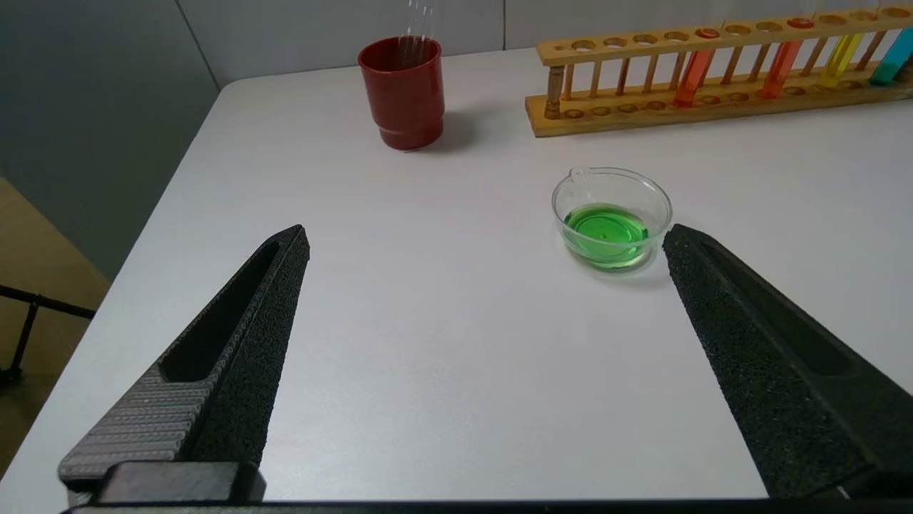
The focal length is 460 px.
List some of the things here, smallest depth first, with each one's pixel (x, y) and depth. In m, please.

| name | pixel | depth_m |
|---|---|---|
| glass dish | [613, 218] | 0.386 |
| test tube | [785, 56] | 0.437 |
| test tube | [698, 63] | 0.445 |
| red plastic cup | [407, 105] | 0.447 |
| test tube | [844, 51] | 0.448 |
| wooden test tube rack | [610, 82] | 0.541 |

